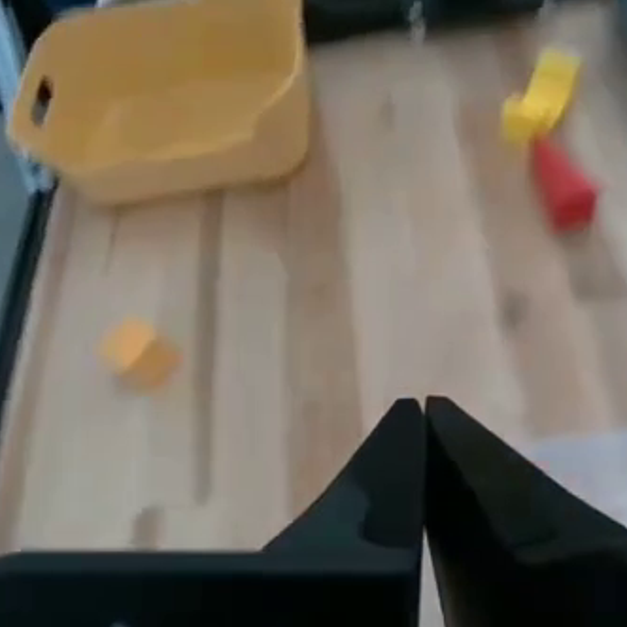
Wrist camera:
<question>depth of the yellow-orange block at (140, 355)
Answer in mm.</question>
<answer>364 mm</answer>
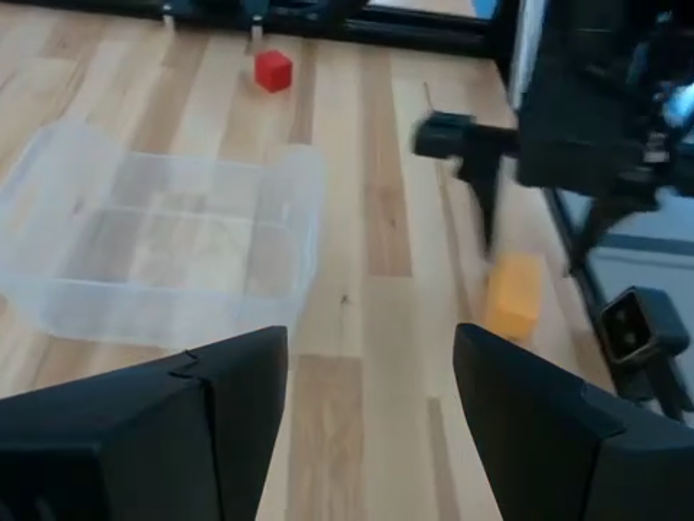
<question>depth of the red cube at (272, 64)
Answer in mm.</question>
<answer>494 mm</answer>
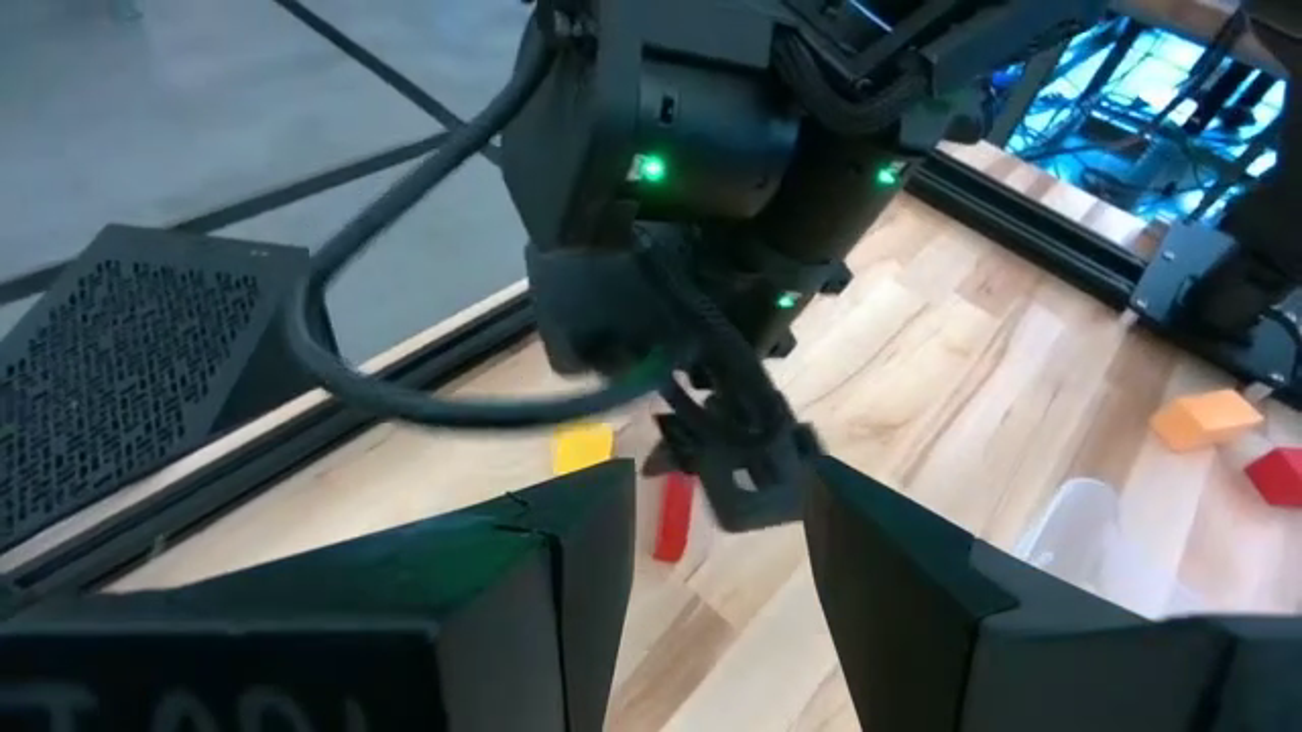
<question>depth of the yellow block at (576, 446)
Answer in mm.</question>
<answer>381 mm</answer>
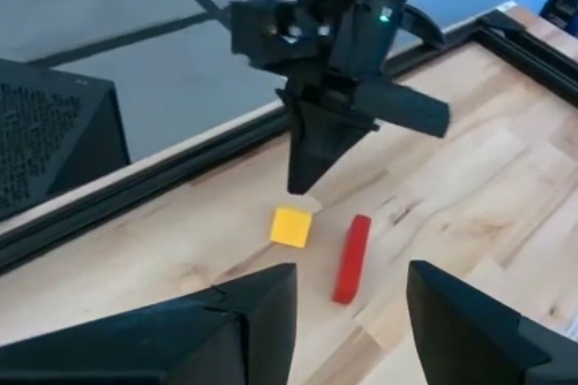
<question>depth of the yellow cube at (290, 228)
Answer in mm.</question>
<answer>377 mm</answer>
